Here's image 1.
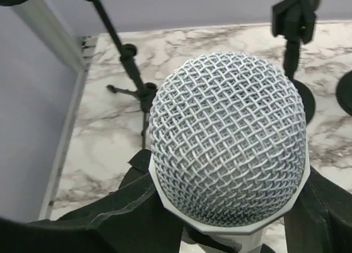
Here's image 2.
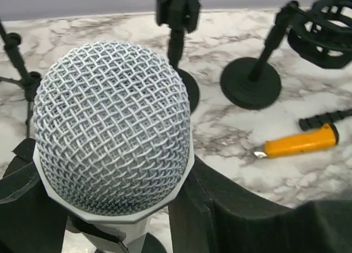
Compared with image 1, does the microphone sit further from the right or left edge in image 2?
right
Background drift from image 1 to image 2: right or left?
left
